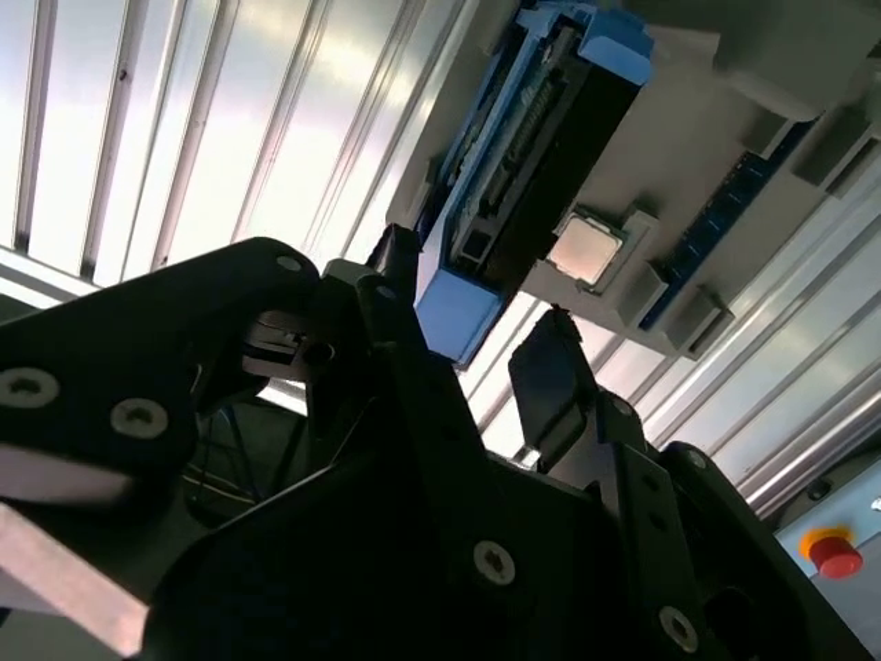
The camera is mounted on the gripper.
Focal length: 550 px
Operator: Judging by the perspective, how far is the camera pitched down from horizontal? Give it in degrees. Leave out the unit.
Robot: 58
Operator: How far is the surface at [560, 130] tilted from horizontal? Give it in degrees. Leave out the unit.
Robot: 8
